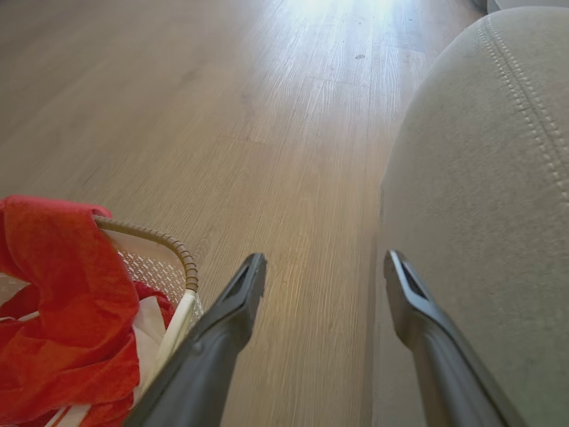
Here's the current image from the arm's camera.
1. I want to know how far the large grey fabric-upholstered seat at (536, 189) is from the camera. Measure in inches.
4.6
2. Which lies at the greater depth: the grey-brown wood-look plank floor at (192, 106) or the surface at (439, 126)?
grey-brown wood-look plank floor at (192, 106)
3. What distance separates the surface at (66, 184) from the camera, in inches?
23.2
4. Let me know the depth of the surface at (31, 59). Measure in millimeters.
881
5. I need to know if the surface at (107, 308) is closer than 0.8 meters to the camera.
Yes
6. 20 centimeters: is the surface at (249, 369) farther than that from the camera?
Yes
